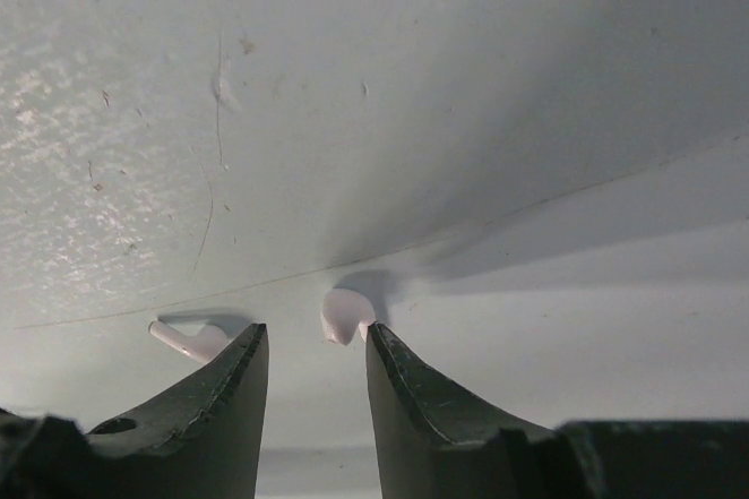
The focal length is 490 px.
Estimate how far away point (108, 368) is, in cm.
23.0
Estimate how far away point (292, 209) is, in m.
0.136
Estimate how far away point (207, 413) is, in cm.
7.8
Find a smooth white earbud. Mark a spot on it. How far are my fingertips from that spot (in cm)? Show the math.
Where the fingertips would meet: pixel (316, 329), depth: about 14.9 cm
Smooth white earbud: pixel (345, 306), depth: about 15.9 cm
Forward = object depth - fingertip depth = 15.9 - 14.9 = 1.0 cm
Right of the fingertips: about 0.9 cm
Down from the fingertips: about -0.6 cm
Straight-line distance = sqrt(forward^2 + right^2 + down^2) = sqrt(1.0^2 + 0.9^2 + (-0.6)^2) = 1.5 cm
